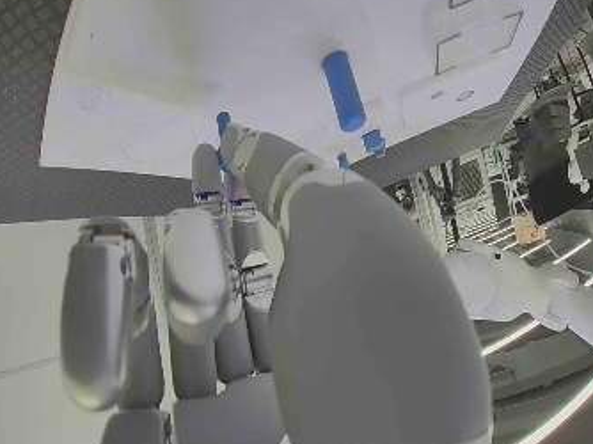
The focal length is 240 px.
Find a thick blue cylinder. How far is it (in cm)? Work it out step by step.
Pixel: (339, 79)
Opposite edges: (333, 54), (355, 131)
Size in pixels = √((355 - 333)² + (131 - 54)²) = 80 px
Physical size ≈ 4.2 cm
Distance = focal length · physical size / size in pixels = 240 · 4.2 / 80 = 12.6 cm
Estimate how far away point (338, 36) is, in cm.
12.2
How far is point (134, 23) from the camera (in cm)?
7.7
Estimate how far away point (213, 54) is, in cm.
11.2
